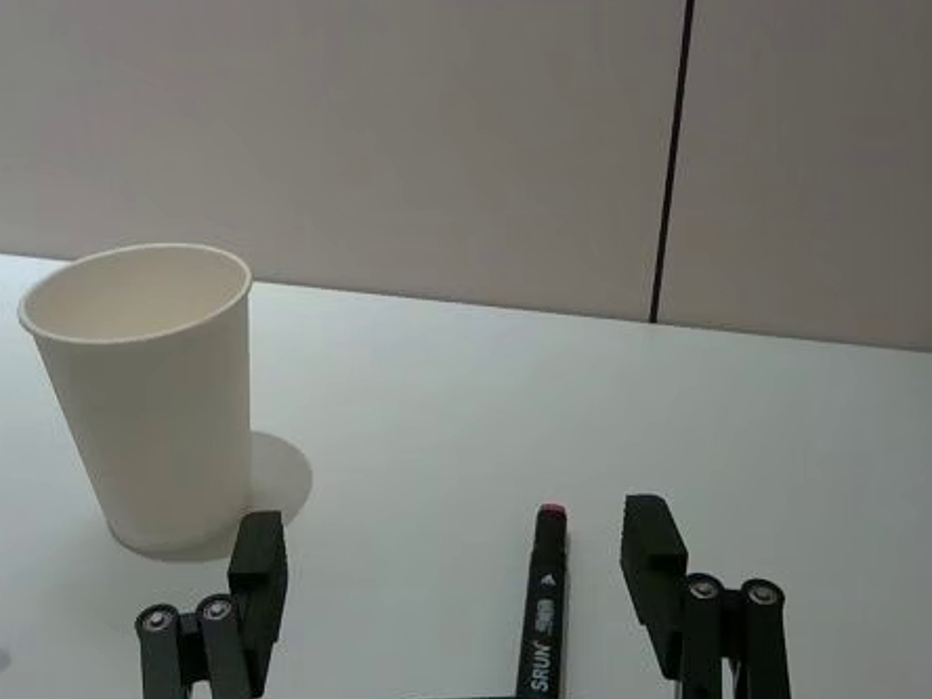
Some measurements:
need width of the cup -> 72 millimetres
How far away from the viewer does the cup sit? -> 328 millimetres
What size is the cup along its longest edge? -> 129 millimetres
